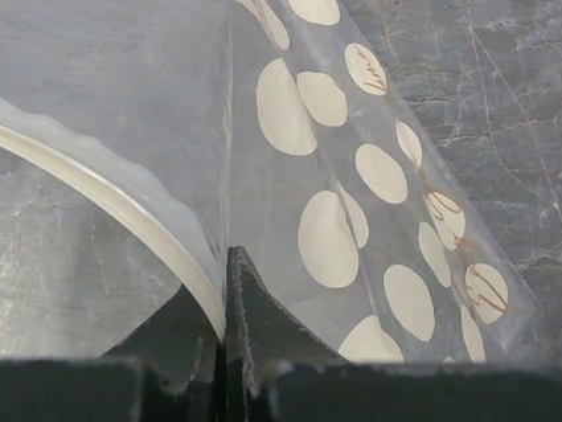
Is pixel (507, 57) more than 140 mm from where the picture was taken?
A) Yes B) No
A

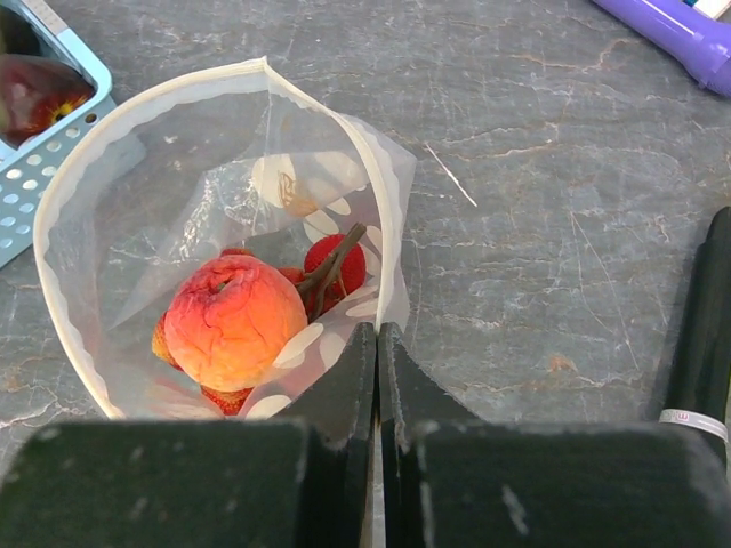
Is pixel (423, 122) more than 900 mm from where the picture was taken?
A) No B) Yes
A

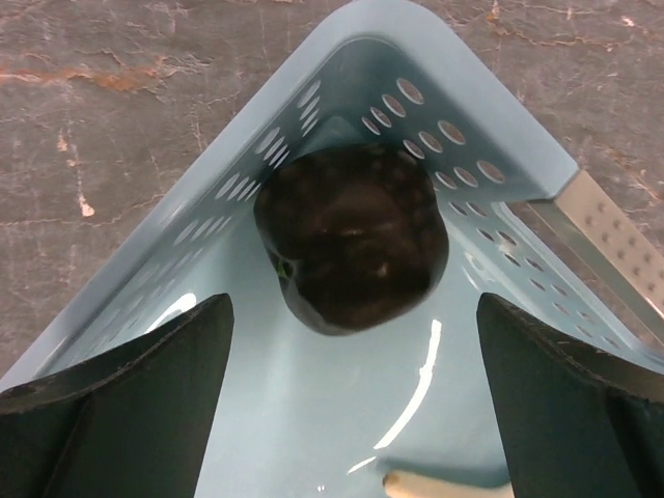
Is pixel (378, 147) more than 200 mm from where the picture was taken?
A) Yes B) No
B

